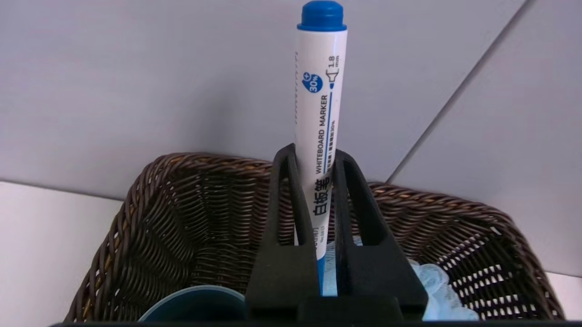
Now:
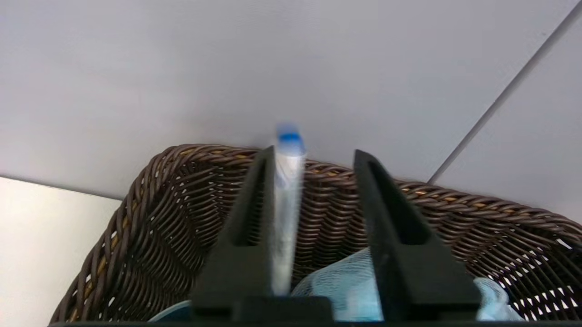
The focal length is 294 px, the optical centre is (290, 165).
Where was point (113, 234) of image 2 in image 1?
[116, 235]
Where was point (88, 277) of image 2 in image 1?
[97, 272]
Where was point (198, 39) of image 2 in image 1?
[185, 68]
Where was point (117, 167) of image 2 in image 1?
[108, 171]
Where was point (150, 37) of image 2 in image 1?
[142, 65]
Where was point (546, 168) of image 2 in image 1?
[480, 170]
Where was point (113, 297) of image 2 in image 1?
[119, 288]
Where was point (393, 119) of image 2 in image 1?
[353, 132]
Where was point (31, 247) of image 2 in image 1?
[30, 245]
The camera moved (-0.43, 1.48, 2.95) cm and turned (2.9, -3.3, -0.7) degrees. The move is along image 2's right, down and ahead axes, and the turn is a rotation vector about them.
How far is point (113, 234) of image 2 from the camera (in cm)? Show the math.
Match in image 1: (116, 235)
Lens distortion: small
With the camera's turn undone = (116, 235) rotated by (-2.9, 3.3, 0.7) degrees = (135, 246)
Shift in x = 135 - 113 = 22 px
Pixels from centre = 135 - 290 = -155 px
Depth = (focal length * move right - pixels from centre * move ahead) / shift = (294 * (-0.43) - (-155) * 2.95) / 22 = (-126.42 - (-457.25)) / 22 = 330.83 / 22 = 15.0 cm
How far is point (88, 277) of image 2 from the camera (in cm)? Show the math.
Match in image 1: (97, 272)
Lens distortion: small
With the camera's turn undone = (97, 272) rotated by (-2.9, 3.3, 0.7) degrees = (116, 283)
Shift in x = 116 - 88 = 28 px
Pixels from centre = 116 - 290 = -174 px
Depth = (focal length * move right - pixels from centre * move ahead) / shift = (294 * (-0.43) - (-174) * 2.95) / 28 = (-126.42 - (-513.3)) / 28 = 386.88 / 28 = 13.8 cm
